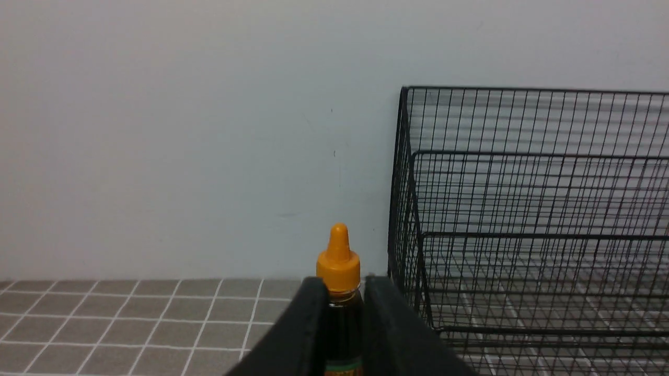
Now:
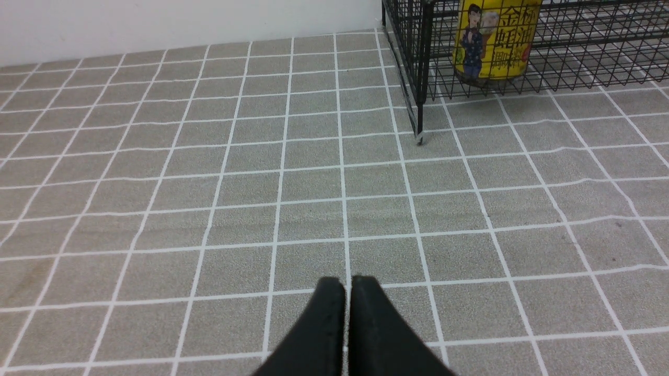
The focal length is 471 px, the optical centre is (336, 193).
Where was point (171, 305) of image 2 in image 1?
out of view
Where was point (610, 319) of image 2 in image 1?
out of view
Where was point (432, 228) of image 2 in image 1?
out of view
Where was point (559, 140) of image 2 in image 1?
out of view
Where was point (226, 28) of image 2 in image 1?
[238, 264]
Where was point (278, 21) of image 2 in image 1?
[289, 262]
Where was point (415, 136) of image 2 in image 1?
out of view
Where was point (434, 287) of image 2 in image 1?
out of view
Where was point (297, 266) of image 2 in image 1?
out of view
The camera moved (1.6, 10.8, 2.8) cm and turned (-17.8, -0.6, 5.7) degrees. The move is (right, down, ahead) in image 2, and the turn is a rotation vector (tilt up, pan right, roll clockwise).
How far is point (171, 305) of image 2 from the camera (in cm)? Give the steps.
Match in image 1: out of view, so can't triangulate
Depth ≈ 28.8 cm
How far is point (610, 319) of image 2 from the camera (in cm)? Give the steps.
Match in image 1: out of view, so can't triangulate
Depth ≈ 26.4 cm
